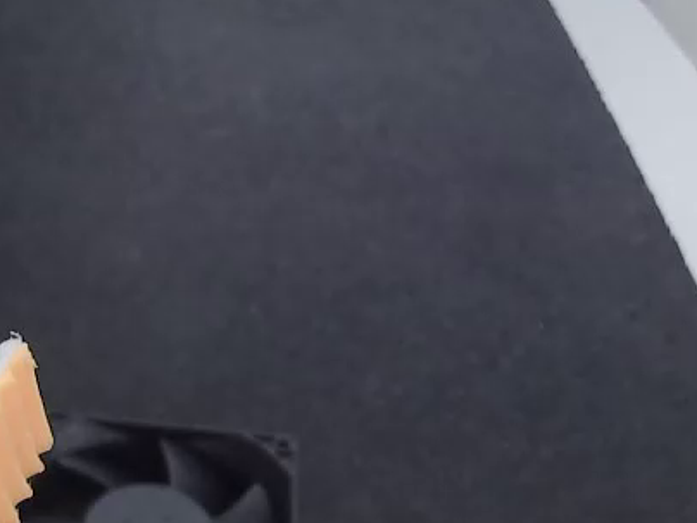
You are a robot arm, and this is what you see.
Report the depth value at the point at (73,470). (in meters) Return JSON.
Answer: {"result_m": 0.300}
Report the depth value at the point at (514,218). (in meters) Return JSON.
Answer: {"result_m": 0.510}
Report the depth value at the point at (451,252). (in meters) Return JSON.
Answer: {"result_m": 0.475}
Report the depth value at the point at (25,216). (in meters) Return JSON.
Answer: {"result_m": 0.451}
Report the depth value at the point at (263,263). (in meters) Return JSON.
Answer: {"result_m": 0.448}
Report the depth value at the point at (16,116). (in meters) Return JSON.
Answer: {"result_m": 0.534}
